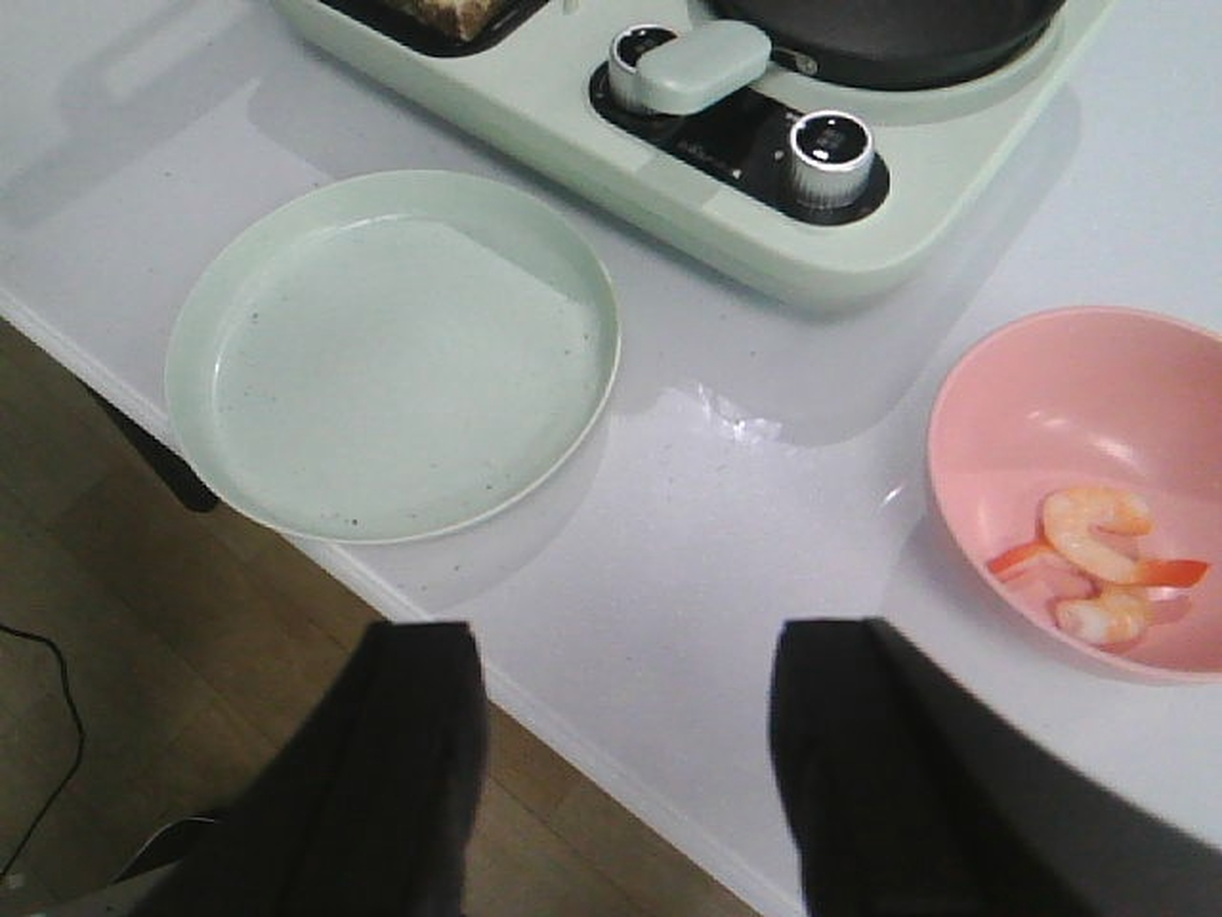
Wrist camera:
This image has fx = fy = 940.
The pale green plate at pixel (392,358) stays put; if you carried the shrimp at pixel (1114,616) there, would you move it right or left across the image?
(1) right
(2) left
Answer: (2)
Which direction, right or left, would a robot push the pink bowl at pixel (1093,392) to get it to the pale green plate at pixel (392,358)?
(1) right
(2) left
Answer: (2)
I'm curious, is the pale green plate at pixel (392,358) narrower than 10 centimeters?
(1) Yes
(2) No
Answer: (2)
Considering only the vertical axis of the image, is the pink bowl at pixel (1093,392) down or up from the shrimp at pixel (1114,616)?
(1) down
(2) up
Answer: (2)
